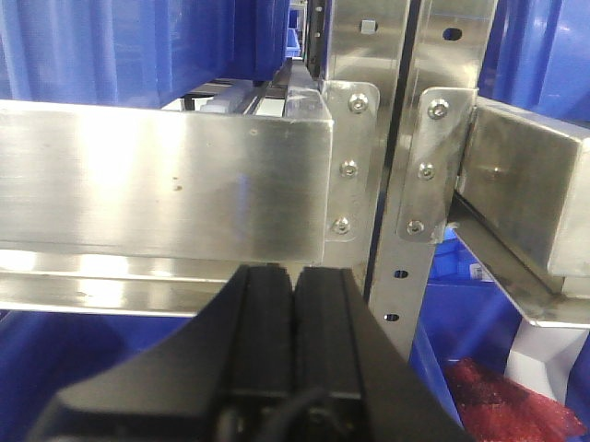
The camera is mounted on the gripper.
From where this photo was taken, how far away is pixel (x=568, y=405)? The depth is 82.6 cm.
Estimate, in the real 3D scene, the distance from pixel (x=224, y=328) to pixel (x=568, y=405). They're about 97.4 cm apart.
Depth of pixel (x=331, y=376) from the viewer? About 7.1 cm from the camera.
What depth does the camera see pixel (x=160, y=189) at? The camera is 20.5 cm from pixel (x=160, y=189).
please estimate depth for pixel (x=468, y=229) 32.8 cm or so.
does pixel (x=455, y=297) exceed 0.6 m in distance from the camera Yes.
